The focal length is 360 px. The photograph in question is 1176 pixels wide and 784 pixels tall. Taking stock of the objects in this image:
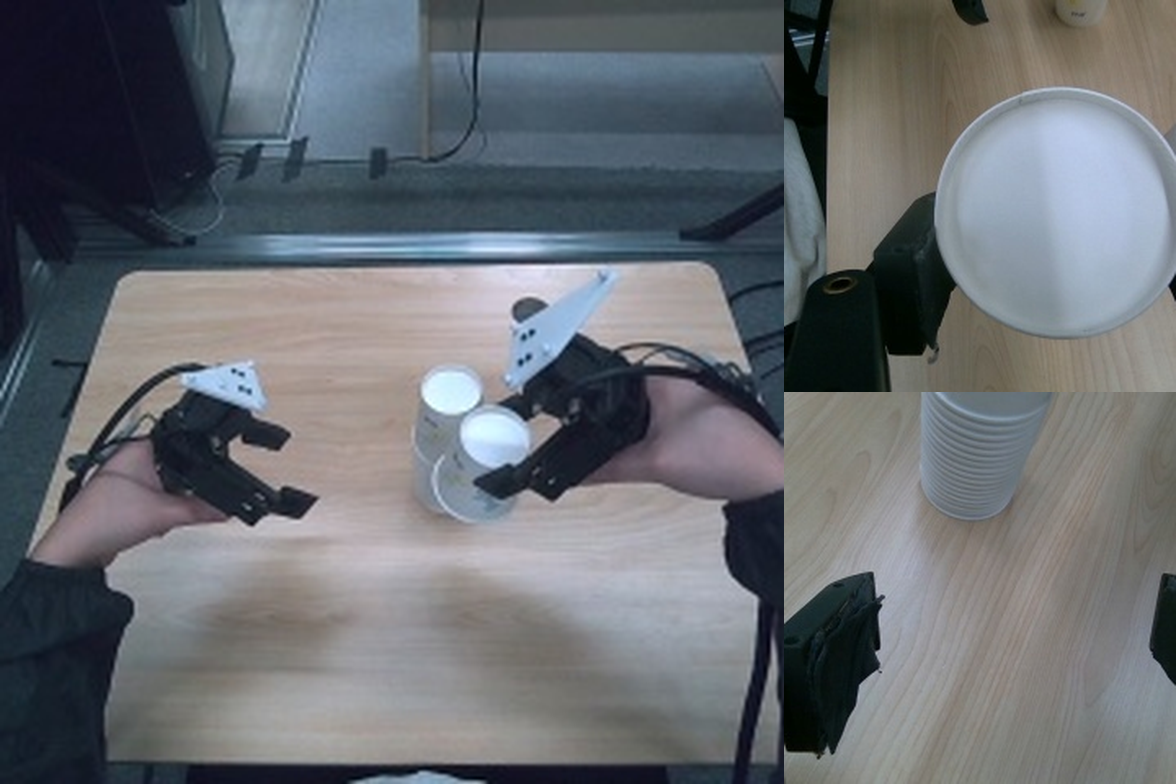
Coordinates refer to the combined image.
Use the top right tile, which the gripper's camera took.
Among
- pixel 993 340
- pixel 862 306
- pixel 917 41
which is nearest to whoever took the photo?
pixel 862 306

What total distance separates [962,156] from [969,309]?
23.5 cm

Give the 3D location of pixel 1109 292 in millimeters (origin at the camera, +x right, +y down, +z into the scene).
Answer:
(27, 21, 72)

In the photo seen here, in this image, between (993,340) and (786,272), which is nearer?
(993,340)

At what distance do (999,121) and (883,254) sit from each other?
38 mm

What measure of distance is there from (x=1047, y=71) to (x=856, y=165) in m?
0.212

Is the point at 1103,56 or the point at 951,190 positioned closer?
the point at 951,190

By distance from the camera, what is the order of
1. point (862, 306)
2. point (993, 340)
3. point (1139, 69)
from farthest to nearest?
point (1139, 69) > point (993, 340) > point (862, 306)

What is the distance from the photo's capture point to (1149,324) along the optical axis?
10.43 inches

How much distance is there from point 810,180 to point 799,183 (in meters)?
0.011

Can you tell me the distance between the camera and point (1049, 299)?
74mm

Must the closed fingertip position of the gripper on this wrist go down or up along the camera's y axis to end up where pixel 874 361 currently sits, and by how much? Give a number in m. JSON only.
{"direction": "down", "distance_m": 0.018}

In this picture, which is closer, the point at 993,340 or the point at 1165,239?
the point at 1165,239

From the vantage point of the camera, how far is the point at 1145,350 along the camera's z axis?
25.9 cm

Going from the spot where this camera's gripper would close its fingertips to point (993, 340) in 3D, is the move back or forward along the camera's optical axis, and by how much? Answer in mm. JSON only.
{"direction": "forward", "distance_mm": 173}

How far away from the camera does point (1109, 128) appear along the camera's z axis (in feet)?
0.257

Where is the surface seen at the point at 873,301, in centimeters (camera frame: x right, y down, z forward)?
(-1.9, 1.9, 6.7)

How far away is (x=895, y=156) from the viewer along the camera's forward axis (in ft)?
1.168

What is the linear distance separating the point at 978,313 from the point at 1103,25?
12.64 inches

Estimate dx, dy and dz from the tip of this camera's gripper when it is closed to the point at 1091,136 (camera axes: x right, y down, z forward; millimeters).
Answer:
(2, -20, -31)

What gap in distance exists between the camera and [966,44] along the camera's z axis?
389 millimetres

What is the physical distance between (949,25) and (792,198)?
9.58 inches

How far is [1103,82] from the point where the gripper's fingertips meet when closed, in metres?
0.284

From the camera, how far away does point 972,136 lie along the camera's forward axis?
0.083 meters

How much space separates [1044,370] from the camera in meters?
0.269

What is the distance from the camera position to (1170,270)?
0.069m

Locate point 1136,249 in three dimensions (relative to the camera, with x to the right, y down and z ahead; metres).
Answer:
(0.034, 0.012, 0.073)
